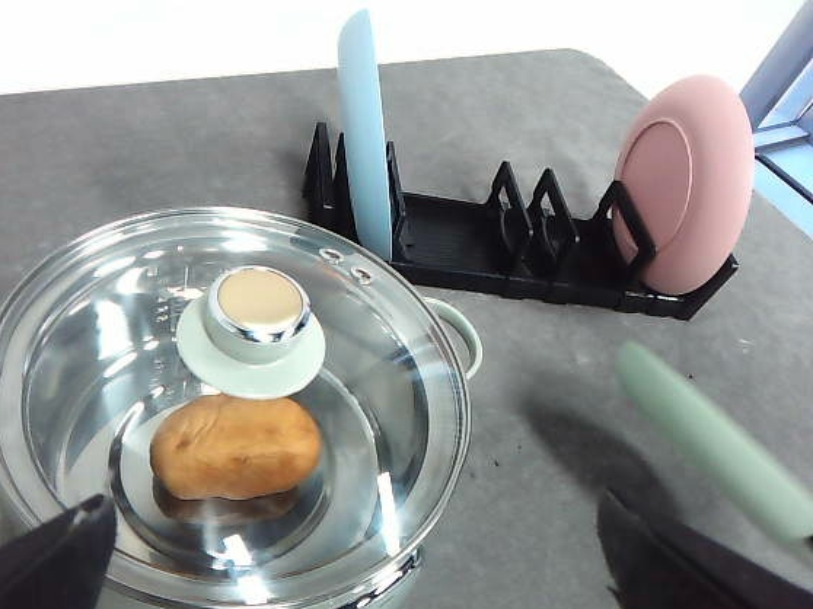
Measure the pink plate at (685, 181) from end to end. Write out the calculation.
Physical size ~ 17.6 cm
Edge pixels: (668, 88), (712, 275)
Size in pixels = sqrt((712 - 668)**2 + (275 - 88)**2) = 192 px
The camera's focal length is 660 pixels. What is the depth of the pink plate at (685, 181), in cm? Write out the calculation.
Depth = focal length * physical size / size in pixels = 660 * 17.6 / 192 = 60.5 cm
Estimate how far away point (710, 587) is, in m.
0.085
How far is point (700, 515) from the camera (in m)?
0.531
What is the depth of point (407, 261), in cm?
61.0
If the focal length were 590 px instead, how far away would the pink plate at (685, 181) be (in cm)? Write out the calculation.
Depth = focal length * physical size / size in pixels = 590 * 17.6 / 192 = 54.1 cm
